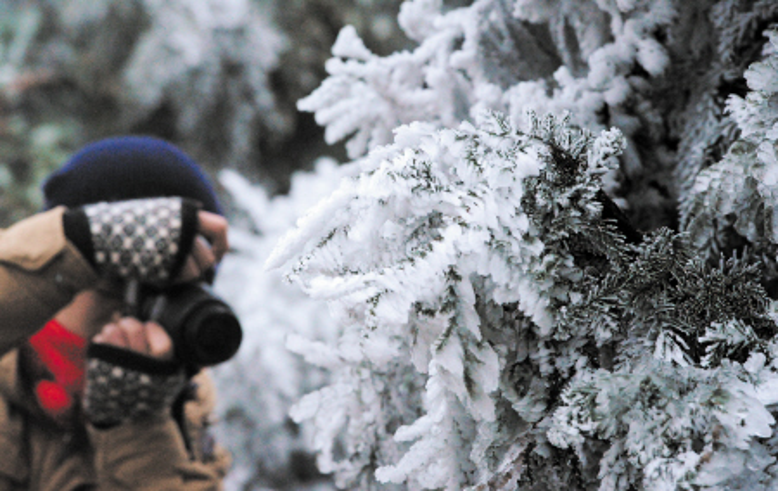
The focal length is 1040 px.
Find the depth of the knit hat. [metres] No need to be exact. Answer in a sentence.
The knit hat lies at roughly 1.3 m from the camera.
What is the longest measurement of the knit hat, in metres? No need to be exact. Answer in a sentence.
The span of the knit hat along its longest direction is 0.2 m.
